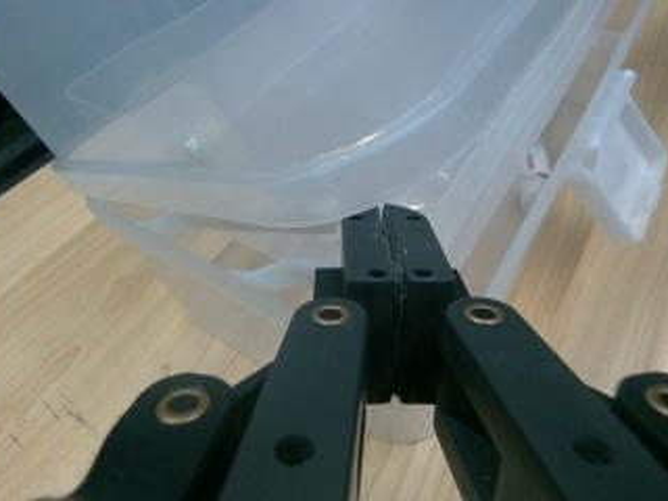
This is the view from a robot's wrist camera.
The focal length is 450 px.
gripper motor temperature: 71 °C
**Is the point at <199, 385> nearer the camera than the point at <1, 447>, or is it the reverse?**
The point at <199, 385> is the nearer one.

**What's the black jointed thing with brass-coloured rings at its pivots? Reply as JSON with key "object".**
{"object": "robot gripper"}

**Depth reading at the point at <220, 360>? I need it in millimetres.**
Its depth is about 254 mm.

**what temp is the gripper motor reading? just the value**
71 °C

**distance camera the latch at <627, 174>
I need it in millimetres.**
The camera is 215 mm from the latch at <627, 174>.

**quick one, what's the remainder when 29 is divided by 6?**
The remainder is 5, since 6 times 4 is 24.

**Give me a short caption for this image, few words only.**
Black gripper at a clear plastic box

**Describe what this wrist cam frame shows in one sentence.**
A black two-finger gripper is held in front of a translucent plastic storage box with a lid, sitting on a light wood-grain surface.

